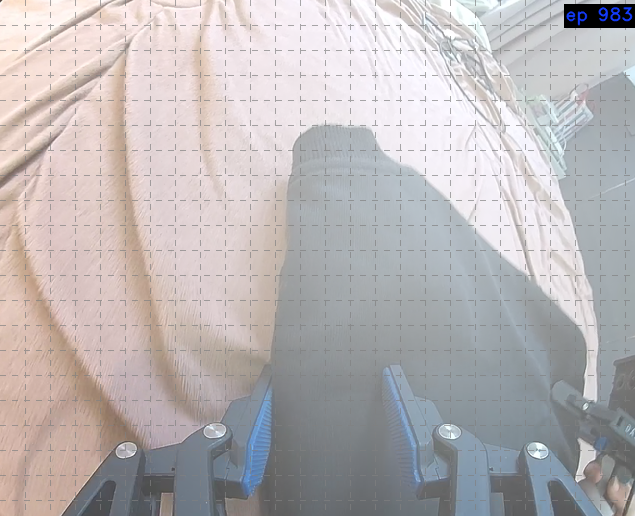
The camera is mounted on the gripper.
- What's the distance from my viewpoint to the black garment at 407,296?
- Around 4.4 inches
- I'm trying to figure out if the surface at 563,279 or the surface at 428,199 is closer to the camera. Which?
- The surface at 428,199
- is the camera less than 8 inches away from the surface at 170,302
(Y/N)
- Y
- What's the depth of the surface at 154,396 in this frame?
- Around 3.4 inches
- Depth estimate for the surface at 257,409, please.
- Around 3.2 inches
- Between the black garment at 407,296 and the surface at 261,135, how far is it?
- Around 4.4 inches
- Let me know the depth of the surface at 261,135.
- Around 6.0 inches
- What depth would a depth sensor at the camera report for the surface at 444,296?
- Around 4.8 inches
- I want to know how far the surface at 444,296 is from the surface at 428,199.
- Around 2.1 inches
